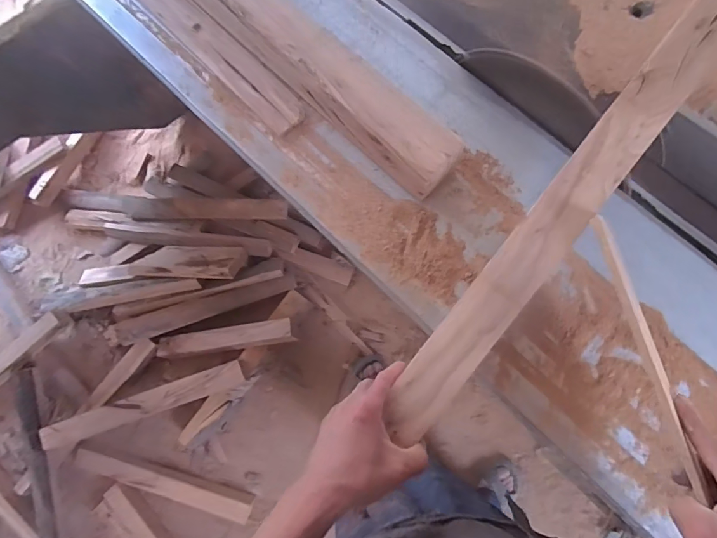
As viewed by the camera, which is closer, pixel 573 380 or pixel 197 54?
pixel 573 380

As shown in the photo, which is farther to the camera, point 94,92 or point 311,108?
point 94,92

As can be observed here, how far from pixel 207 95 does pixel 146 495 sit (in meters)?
1.220

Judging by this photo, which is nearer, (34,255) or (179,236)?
(179,236)

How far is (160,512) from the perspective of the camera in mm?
1334

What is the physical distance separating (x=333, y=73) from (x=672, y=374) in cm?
54.7

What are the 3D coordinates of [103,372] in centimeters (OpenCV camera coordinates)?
(-83.6, 33.7, 150.8)

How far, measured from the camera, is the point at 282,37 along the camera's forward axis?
0.523 m

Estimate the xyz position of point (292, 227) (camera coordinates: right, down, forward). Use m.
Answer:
(-0.201, -0.135, 1.340)

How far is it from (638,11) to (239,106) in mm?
608

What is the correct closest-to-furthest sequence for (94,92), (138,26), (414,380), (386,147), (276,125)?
(414,380) < (386,147) < (276,125) < (138,26) < (94,92)

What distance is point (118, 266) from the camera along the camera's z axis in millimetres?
1495

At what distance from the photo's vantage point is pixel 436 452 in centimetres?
133.9

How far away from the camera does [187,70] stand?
23.99 inches

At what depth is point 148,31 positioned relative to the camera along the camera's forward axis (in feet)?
2.085

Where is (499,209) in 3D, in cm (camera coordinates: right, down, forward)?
(18.5, -7.8, 52.8)

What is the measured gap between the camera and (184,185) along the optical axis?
1503 millimetres

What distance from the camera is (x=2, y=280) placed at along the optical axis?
1759mm

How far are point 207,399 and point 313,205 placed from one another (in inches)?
39.13

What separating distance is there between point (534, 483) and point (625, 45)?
1.145 m

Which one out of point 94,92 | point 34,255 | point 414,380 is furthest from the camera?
point 34,255

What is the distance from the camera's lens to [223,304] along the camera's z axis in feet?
4.476

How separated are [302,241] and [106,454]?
35.42 inches
